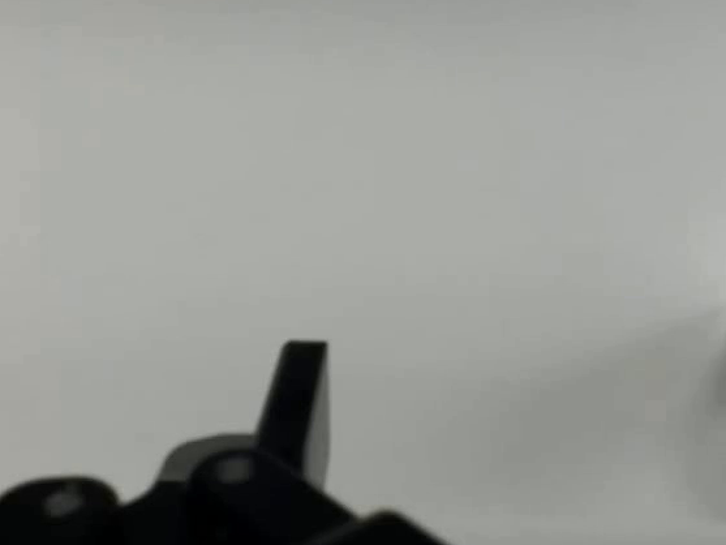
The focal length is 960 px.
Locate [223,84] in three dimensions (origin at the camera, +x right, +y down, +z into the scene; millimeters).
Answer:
(-66, -90, 457)

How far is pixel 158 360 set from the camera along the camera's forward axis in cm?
51.1

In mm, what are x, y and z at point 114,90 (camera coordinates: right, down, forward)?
(-118, -87, 461)

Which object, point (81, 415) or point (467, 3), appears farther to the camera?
point (81, 415)

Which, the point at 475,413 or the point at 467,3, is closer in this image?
the point at 467,3

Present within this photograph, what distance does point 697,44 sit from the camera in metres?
0.437

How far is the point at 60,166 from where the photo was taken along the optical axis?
47.5 centimetres

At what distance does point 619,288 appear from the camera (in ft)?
1.580

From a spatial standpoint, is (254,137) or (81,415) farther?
(81,415)

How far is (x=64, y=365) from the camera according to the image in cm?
51.5

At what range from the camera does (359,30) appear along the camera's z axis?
444 millimetres

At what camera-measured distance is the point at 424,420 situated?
0.515 m

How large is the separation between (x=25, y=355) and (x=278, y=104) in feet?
0.634

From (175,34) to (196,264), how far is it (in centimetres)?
11.4

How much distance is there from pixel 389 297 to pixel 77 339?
166mm

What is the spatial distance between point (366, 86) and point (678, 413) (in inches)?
9.44

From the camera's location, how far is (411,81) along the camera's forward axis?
1.480 feet

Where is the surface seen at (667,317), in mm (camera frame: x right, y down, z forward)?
(157, 23, 485)

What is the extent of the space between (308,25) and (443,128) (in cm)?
8.0

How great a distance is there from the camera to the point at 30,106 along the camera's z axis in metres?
0.466

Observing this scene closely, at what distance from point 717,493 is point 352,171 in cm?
26.9
